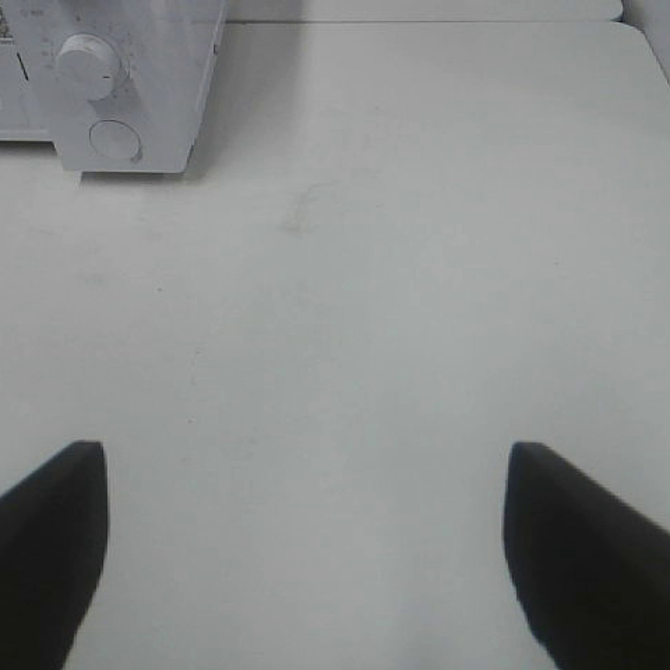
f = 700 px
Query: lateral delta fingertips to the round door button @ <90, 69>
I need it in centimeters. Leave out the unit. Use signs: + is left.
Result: 12.8
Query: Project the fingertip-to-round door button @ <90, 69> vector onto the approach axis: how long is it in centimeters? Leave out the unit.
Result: 36.1
